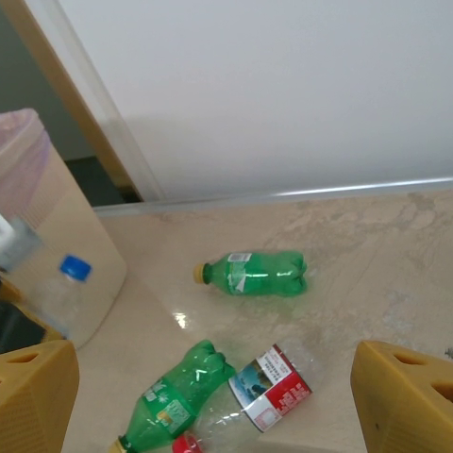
Prompt: Distance, please: fingertips to the red-labelled bottle at pixel x=269, y=382. In centimetres, please.
Response: Around 30.9 centimetres, I'd say.

